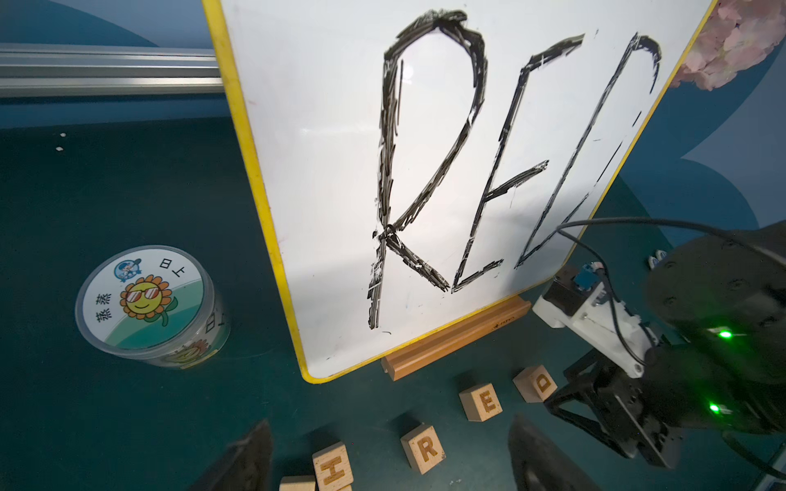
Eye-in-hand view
Which way must you shift to be aligned with the wooden stand seen at (x=424, y=352): left or right? Answer in JSON.
=> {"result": "right"}
Where is the round labelled jar seen at (x=151, y=316) left-right relative to the gripper fingers, and how far in inches? Answer in JSON. Count right as positive.
=> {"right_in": -6.9}
Seen from my wrist camera, is the whiteboard seen at (x=438, y=128) above or below my line, and how far in inches? Answer in JSON. Use signs: + is down.
=> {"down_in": -3.3}
How far sideways must you move the gripper to be aligned with the whiteboard seen at (x=438, y=128) in inches? Answer in JSON. Use signs: + is right.
=> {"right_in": 1.1}
